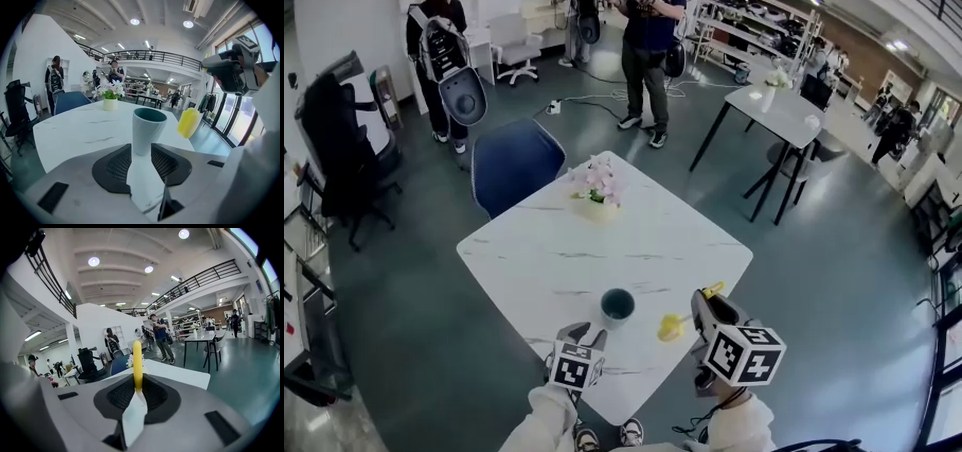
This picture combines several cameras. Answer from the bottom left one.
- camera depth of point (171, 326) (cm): 428
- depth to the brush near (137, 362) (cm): 10
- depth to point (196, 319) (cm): 301
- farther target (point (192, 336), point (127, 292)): point (127, 292)
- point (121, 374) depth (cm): 62
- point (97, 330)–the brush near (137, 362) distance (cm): 367
